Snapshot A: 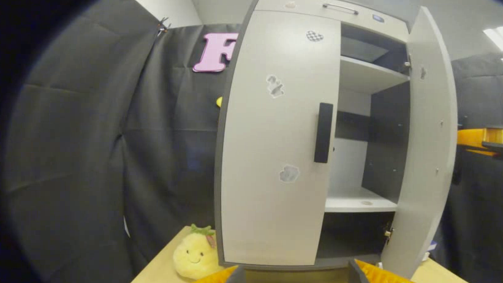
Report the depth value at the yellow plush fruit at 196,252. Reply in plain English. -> Approximately 52.0 centimeters.
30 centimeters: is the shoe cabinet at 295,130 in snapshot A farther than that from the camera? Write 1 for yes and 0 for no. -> 1
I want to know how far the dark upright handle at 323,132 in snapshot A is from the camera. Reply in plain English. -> Estimated at 42.0 centimeters.
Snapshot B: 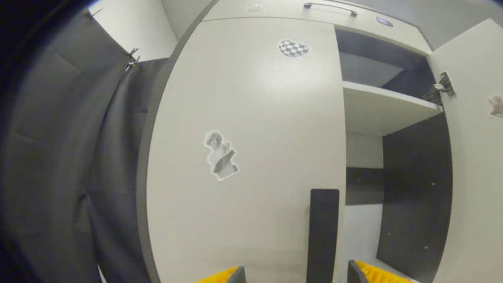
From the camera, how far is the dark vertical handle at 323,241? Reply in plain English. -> Around 17.2 centimeters.
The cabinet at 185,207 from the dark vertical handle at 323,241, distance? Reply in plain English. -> I'd say 17.1 centimeters.
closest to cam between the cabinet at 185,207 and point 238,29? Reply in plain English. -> The cabinet at 185,207 is closer to the camera.
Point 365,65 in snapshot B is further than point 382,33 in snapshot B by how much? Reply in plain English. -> Point 365,65 in snapshot B is farther by 10.2 centimeters.
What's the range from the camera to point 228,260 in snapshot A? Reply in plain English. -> Somewhere near 46.8 centimeters.
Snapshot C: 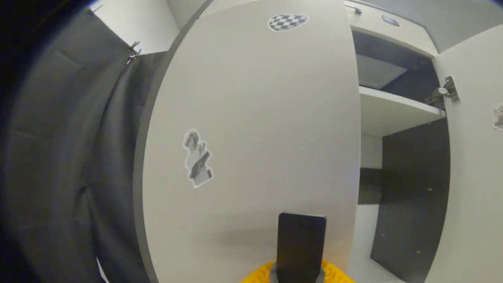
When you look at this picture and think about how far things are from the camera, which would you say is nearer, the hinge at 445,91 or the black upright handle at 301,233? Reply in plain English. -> That's the black upright handle.
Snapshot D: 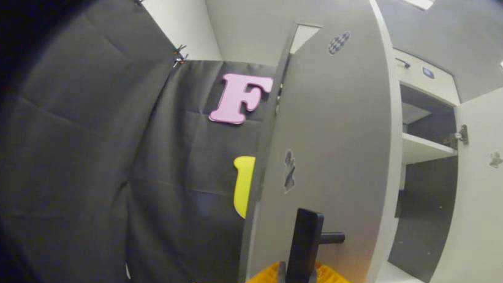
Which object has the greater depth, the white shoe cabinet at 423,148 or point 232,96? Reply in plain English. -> Point 232,96 is deeper.
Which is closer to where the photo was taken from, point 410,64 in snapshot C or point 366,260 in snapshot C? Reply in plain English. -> Point 410,64 in snapshot C is the nearer one.
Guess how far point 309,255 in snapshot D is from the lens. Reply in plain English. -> Maybe 9.5 centimeters.
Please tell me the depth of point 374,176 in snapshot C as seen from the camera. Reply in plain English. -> Looks like 30.8 centimeters.
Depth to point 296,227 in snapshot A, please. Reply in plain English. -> Roughly 45.4 centimeters from the viewpoint.
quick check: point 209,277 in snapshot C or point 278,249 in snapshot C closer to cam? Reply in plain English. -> Should be point 278,249 in snapshot C.
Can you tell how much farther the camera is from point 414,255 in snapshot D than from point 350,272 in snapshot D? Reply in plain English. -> Roughly 13.6 centimeters.
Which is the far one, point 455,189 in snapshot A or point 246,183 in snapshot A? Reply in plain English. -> It would be point 455,189 in snapshot A.
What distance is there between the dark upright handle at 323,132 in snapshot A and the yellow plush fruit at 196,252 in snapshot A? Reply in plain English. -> My estimate is 55.7 centimeters.
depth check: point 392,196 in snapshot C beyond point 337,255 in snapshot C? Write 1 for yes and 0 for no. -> 1
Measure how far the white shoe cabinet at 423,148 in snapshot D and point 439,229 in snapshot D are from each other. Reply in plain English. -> 17.5 centimeters
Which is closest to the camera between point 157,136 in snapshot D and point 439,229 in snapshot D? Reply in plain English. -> Point 439,229 in snapshot D, by the look of it.
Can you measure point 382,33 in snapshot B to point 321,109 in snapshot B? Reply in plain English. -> Roughly 28.5 centimeters.
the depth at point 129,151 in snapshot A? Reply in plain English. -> That's 93.0 centimeters.
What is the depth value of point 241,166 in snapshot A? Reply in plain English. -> Depth: 46.5 centimeters.
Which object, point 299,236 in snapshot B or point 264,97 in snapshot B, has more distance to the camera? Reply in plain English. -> Farther: point 264,97 in snapshot B
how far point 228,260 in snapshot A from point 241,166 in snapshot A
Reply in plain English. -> It's about 32.2 centimeters.
